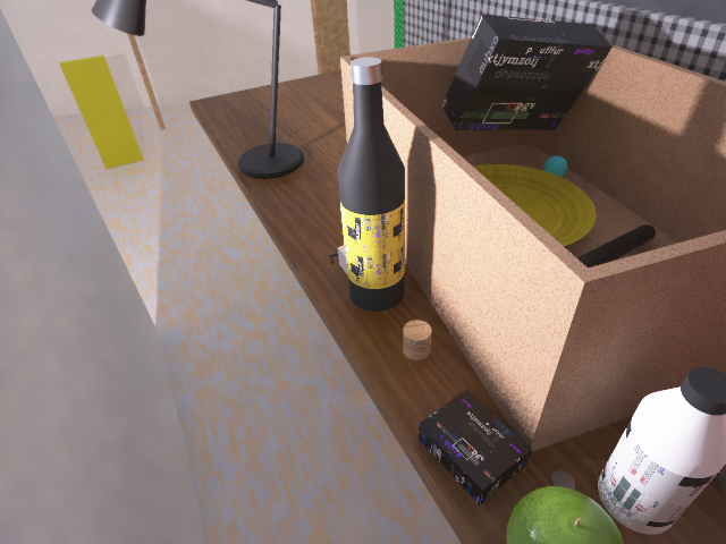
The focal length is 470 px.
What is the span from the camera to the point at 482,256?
44.5cm

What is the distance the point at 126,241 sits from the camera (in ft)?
7.14

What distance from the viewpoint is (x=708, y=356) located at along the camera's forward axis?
44.8 cm

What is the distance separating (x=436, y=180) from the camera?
0.51 meters

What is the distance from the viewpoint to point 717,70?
727 millimetres

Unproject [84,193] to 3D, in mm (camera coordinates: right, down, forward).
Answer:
(-727, -206, 1219)

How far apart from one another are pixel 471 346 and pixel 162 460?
786 mm

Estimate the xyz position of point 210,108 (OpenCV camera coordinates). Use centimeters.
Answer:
(-40.3, -43.3, 123.4)

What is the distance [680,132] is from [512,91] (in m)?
0.24

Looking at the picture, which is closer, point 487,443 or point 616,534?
point 616,534

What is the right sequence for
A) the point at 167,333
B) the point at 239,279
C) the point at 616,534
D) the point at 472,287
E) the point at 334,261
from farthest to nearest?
the point at 239,279 → the point at 167,333 → the point at 334,261 → the point at 472,287 → the point at 616,534

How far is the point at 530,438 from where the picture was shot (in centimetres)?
44.1

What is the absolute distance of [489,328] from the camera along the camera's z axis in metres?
0.47

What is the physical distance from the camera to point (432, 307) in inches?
24.17

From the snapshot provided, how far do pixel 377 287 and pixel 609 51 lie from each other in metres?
0.53

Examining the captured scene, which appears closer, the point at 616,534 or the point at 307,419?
the point at 616,534

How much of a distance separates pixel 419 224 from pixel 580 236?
25.4cm
